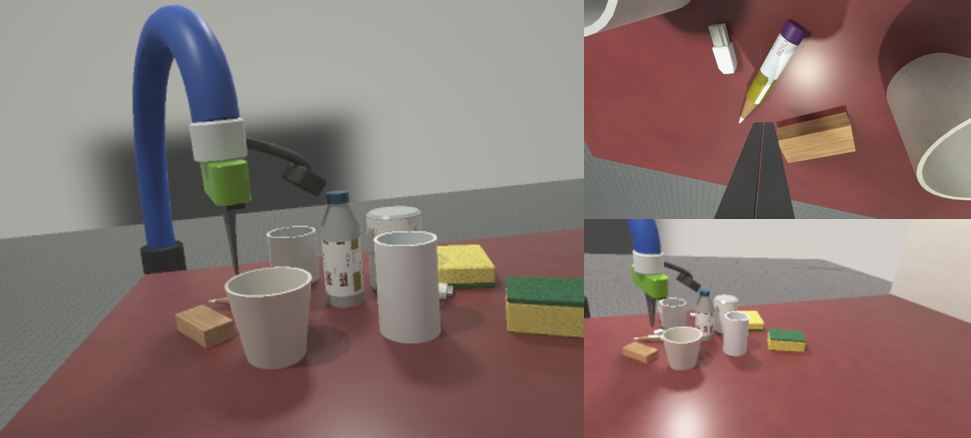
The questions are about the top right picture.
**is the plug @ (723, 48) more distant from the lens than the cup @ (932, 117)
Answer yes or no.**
Yes.

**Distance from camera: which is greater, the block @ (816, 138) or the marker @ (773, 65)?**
The block.

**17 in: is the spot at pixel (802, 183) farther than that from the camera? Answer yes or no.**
No.

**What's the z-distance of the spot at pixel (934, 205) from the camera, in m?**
0.285 m.

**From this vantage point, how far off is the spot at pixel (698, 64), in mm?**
170 mm.

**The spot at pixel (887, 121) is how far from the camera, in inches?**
7.7 in.

